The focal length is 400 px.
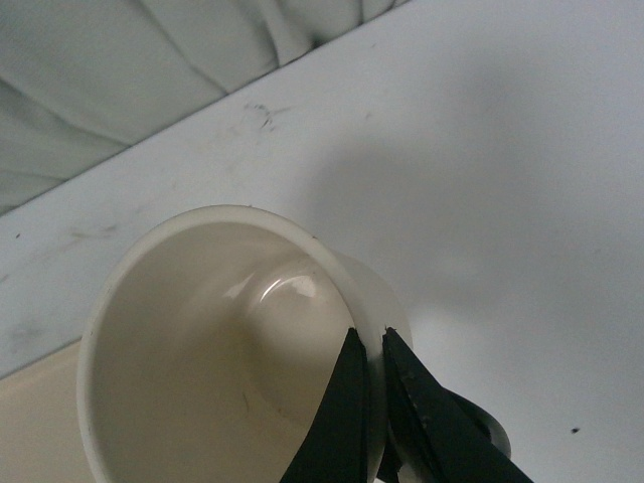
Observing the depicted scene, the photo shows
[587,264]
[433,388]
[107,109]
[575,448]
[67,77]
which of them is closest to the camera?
[433,388]

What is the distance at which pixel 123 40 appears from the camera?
9.21 inches

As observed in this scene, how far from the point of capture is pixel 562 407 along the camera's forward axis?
20.4 cm

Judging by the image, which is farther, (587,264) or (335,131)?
(335,131)

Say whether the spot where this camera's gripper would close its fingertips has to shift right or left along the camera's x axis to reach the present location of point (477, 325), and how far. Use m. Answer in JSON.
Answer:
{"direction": "right", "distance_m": 0.080}

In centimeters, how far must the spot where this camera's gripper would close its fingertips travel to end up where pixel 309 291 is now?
7.5

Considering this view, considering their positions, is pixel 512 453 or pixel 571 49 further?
pixel 571 49

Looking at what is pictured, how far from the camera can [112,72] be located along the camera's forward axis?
0.25m

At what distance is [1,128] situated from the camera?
26.1 cm

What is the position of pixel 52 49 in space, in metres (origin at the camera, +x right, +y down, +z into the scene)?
(-0.152, -0.111, 0.223)

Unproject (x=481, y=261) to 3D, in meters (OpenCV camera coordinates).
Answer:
(0.093, 0.009, 0.235)

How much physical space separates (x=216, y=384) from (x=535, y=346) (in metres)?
0.17

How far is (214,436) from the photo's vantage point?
14.4 centimetres

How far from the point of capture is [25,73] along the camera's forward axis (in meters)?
0.23

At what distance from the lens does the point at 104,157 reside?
341 millimetres

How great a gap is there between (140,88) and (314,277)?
7.85 inches

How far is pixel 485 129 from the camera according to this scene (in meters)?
0.26

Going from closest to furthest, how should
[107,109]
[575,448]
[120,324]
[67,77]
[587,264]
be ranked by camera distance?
[120,324] < [575,448] < [587,264] < [67,77] < [107,109]

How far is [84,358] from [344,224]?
0.18m

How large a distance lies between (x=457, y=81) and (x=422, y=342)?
0.18 meters

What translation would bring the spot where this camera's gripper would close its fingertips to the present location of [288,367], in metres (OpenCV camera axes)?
(-0.023, 0.030, 0.072)

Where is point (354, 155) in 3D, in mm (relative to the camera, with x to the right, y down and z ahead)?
(22, -63, 278)

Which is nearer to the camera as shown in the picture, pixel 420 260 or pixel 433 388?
pixel 433 388

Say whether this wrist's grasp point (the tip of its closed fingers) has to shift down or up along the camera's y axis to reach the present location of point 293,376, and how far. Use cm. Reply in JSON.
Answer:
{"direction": "down", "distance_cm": 3.3}

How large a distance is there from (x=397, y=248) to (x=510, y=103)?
0.388 feet

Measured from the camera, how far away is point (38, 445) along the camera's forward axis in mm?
290
